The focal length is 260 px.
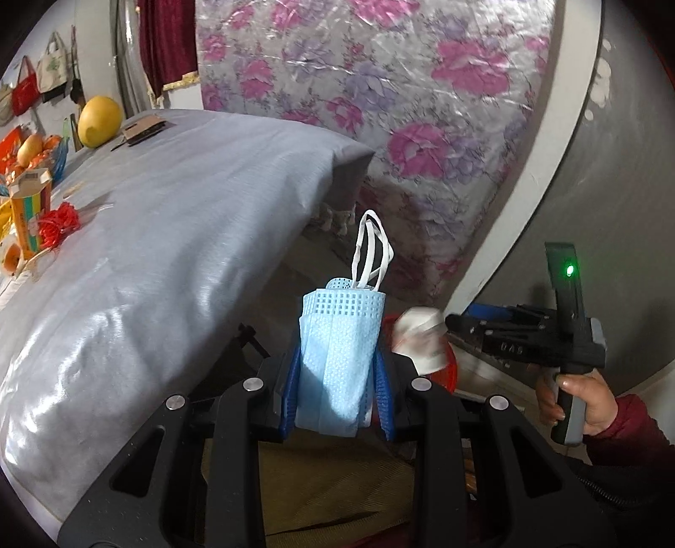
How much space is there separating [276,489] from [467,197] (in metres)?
0.425

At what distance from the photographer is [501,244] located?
1.472 feet

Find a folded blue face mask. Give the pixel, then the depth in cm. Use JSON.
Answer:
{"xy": [340, 358], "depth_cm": 9.2}

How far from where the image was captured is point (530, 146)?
0.290m

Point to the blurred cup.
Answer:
[422,342]

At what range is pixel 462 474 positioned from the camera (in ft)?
0.130

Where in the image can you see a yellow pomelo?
(100,121)

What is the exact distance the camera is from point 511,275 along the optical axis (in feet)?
1.625

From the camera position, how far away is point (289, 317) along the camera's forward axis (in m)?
1.004

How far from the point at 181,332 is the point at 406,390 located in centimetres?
13.6

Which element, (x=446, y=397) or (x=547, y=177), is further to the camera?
(x=547, y=177)

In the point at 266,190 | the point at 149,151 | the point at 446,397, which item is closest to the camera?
the point at 446,397

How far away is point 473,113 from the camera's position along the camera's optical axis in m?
0.262

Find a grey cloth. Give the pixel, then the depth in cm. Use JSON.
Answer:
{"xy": [169, 219], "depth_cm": 17.5}

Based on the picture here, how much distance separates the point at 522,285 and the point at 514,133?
379 mm

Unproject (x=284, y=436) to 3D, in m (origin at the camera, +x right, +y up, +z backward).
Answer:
(-0.016, -0.048, -0.063)

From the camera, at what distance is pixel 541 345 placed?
162mm

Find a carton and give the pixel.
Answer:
(31, 211)

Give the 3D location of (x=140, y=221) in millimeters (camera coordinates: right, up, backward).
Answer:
(-171, 42, -174)

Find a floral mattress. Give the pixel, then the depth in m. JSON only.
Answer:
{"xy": [401, 106], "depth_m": 0.323}

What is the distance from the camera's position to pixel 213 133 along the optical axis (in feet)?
0.934

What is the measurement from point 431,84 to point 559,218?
334 mm

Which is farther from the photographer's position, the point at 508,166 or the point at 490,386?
the point at 490,386
